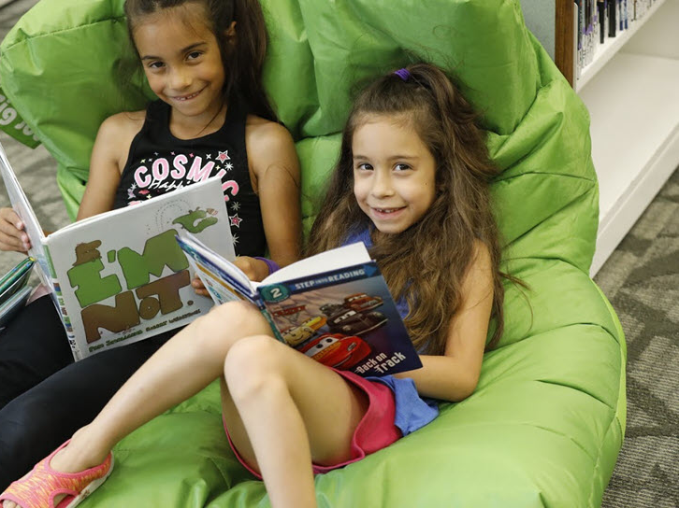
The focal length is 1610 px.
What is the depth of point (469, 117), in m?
2.159
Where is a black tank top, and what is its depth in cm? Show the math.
Location: (195, 165)
Opposite edges: (136, 135), (259, 206)
Span in the image = √((259 − 136)² + (206 − 135)²) = 142 px
Actual span ≈ 20.6 cm
Distance from the camera = focal length × actual span ÷ span in the image = 1610 × 20.6 ÷ 142 = 233.6 cm
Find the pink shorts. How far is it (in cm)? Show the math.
Location: (366, 430)
Opposite edges: (248, 469), (394, 409)
Span in the image = √((394 − 248)² + (469 − 409)²) = 158 px
Actual span ≈ 19.6 cm
Distance from the camera = focal length × actual span ÷ span in the image = 1610 × 19.6 ÷ 158 = 199.7 cm
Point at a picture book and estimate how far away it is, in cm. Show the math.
Location: (124, 263)
Opposite edges: (38, 273), (233, 250)
Span in the image = √((233 − 38)² + (273 − 250)²) = 196 px
Actual span ≈ 26.0 cm
Distance from the camera = focal length × actual span ÷ span in the image = 1610 × 26.0 ÷ 196 = 213.6 cm
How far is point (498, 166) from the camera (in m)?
2.193
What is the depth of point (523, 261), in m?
2.218
